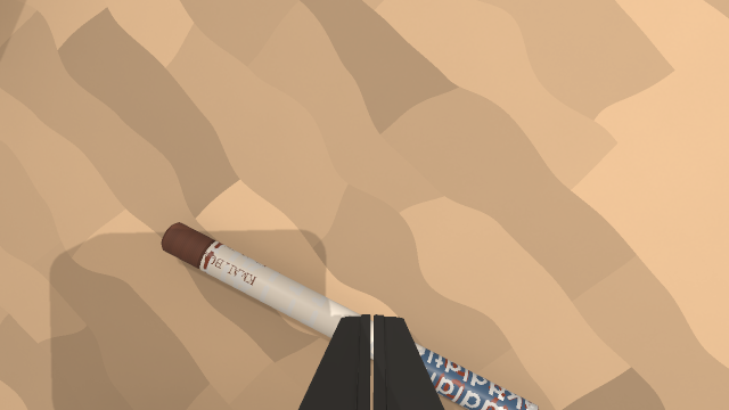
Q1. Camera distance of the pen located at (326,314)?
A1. 15.1 cm

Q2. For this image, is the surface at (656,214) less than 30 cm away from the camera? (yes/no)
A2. yes

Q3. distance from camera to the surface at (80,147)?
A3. 17.0 cm

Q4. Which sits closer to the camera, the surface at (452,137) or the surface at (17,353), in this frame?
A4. the surface at (452,137)

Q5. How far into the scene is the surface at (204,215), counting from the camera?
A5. 16.5 cm

